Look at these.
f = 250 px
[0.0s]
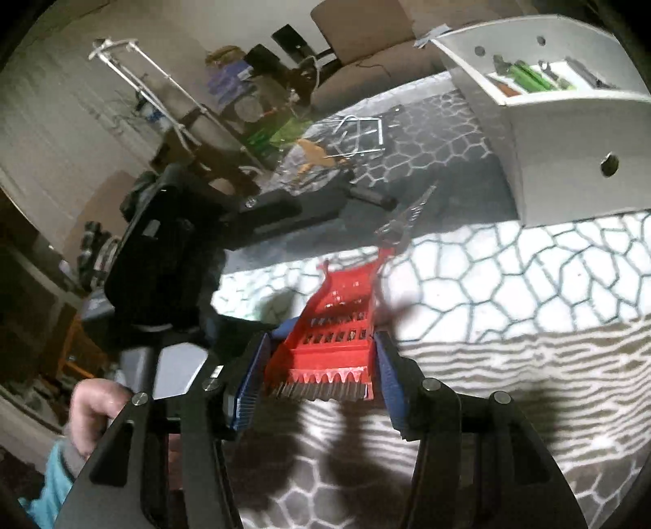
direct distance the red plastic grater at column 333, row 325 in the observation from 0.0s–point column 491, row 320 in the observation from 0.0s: 4.0 inches
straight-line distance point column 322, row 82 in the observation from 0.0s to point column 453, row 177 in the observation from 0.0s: 48.6 inches
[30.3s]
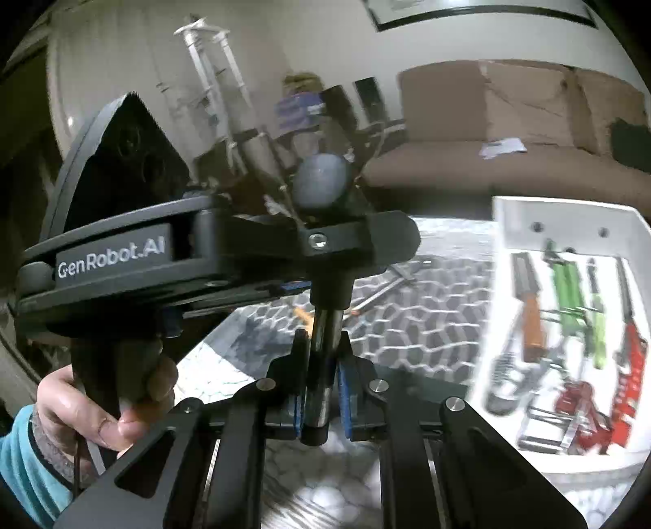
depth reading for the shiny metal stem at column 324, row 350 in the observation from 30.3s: 3.8 inches
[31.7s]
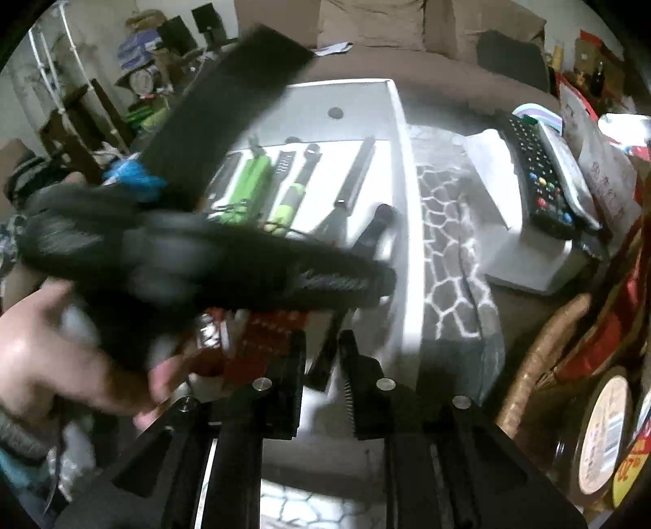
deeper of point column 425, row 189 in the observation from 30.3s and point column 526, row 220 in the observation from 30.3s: point column 425, row 189 in the observation from 30.3s
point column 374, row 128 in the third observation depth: 12.2 inches
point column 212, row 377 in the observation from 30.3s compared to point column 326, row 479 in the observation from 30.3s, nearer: point column 326, row 479 in the observation from 30.3s
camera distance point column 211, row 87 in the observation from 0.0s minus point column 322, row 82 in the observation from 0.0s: 15.3 inches
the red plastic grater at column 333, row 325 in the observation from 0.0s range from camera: 5.3 inches
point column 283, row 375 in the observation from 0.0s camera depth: 4.4 inches
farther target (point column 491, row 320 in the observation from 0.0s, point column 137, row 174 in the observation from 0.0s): point column 137, row 174 in the observation from 0.0s
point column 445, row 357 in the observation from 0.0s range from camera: 5.4 inches
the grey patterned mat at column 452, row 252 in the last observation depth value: 9.2 inches
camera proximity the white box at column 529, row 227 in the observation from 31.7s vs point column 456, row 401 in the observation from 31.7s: point column 456, row 401 in the observation from 31.7s
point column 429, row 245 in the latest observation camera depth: 9.6 inches
